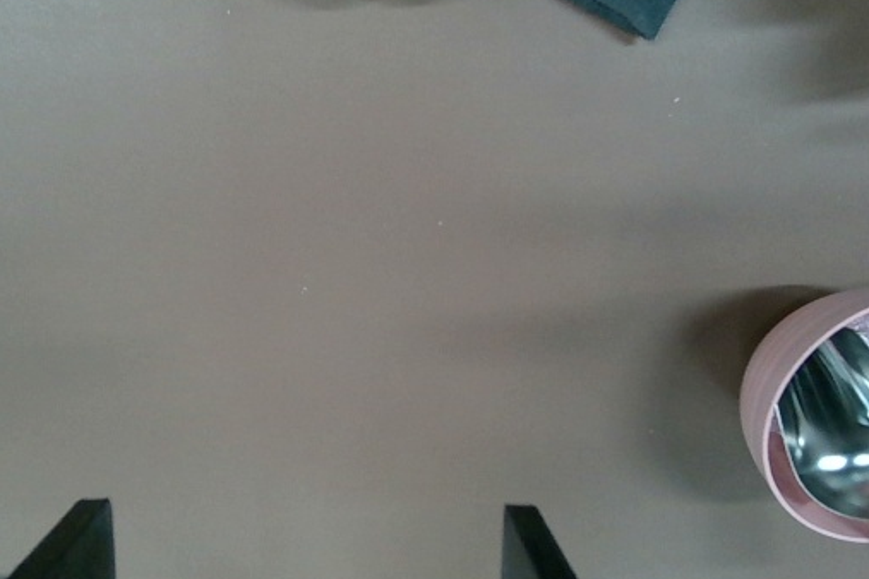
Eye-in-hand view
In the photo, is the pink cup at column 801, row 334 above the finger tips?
yes
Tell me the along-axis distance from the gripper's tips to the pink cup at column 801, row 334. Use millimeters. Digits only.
297
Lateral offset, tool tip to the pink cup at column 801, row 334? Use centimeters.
right 32.7
